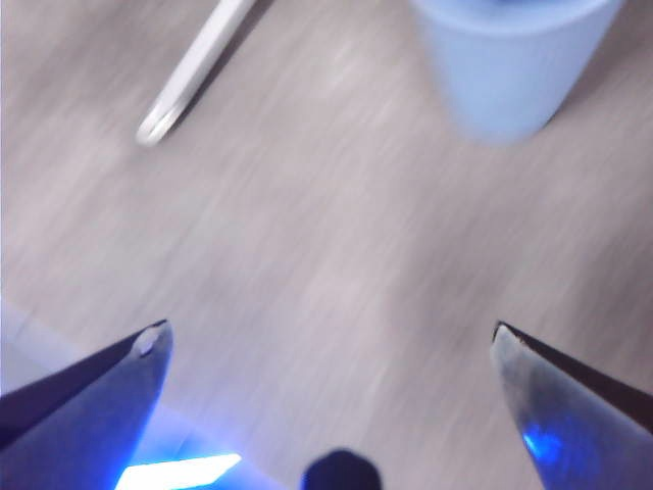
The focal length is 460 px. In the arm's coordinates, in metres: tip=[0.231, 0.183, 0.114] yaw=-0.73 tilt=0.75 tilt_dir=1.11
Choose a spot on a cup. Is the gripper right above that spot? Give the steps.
Cup: at (510, 71)
Where the gripper would land: (382, 364)
Gap right in the picture ≈ 0.060 m
Gap up in the picture ≈ 0.092 m
Picture right, in the arm's axes = (cos(yaw), sin(yaw)) = (cos(-0.73), sin(-0.73)) = (0.745, -0.667)
Picture up, in the arm's axes = (-sin(yaw), cos(yaw)) = (0.667, 0.745)
Move = gap right * picture right + gap up * picture up = 0.060 * (0.745, -0.667) + 0.092 * (0.667, 0.745) = (0.106, 0.029) m
New position = tip + move = (0.231, 0.183) + (0.106, 0.029) = (0.337, 0.212) m
Distance to move = sqrt(0.106^2 + 0.029^2) = 0.110 m
Lined up (within 0.02 m)? 0.110 >= 0.02, so no
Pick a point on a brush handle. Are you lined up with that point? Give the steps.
Brush handle: at (195, 71)
Where the gripper would land: (382, 364)
Gap right in the picture ≈ -0.116 m
Gap up in the picture ≈ 0.188 m
Picture right, in the arm's axes = (cos(yaw), sin(yaw)) = (cos(-0.73), sin(-0.73)) = (0.745, -0.667)
Picture up, in the arm's axes = (-sin(yaw), cos(yaw)) = (0.667, 0.745)
Move = gap right * picture right + gap up * picture up = -0.116 * (0.745, -0.667) + 0.188 * (0.667, 0.745) = (0.039, 0.217) m
New position = tip + move = (0.231, 0.183) + (0.039, 0.217) = (0.270, 0.400) m
Distance to move = sqrt(0.039^2 + 0.217^2) = 0.220 m
Lined up (within 0.02 m)? 0.220 >= 0.02, so no
